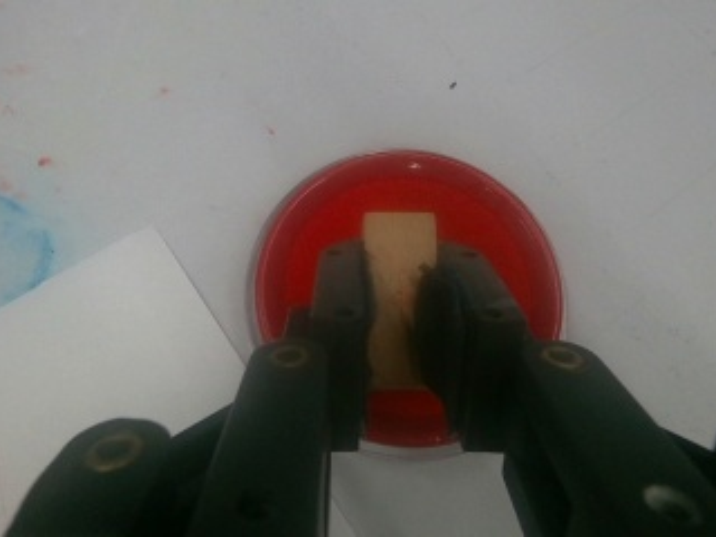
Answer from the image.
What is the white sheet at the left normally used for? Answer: It looks like paper, which is normally used for writing, drawing or printing on.
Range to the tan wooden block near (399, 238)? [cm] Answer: 9.7 centimetres
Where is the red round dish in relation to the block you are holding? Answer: The red round dish is under the block.
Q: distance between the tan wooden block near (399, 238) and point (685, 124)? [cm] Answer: 12.5 centimetres
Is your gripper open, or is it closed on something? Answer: My gripper is closed on a tan block.
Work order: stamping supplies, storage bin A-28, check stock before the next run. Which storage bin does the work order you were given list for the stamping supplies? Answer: Bin A-28
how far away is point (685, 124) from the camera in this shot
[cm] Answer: 15.9 centimetres
